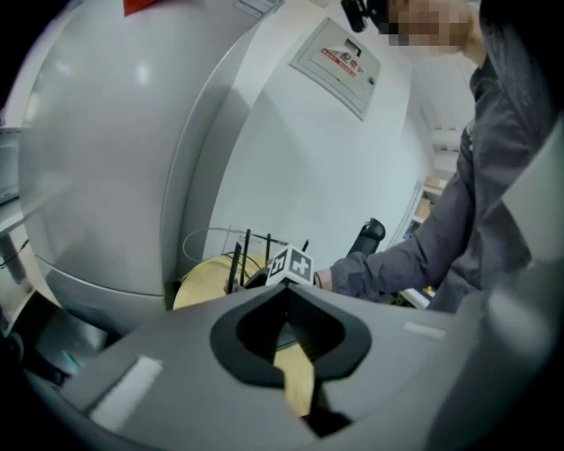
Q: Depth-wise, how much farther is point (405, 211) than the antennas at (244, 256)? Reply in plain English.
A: Close to 87.5 cm.
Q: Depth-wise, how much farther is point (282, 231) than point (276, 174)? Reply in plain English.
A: Close to 11.3 cm.
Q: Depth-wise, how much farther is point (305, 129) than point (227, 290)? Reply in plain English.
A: Close to 22.2 cm.
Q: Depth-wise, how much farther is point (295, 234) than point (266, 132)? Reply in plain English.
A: Close to 21.9 cm.
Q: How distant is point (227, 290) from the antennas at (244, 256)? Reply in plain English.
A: Roughly 8.9 cm in a straight line.
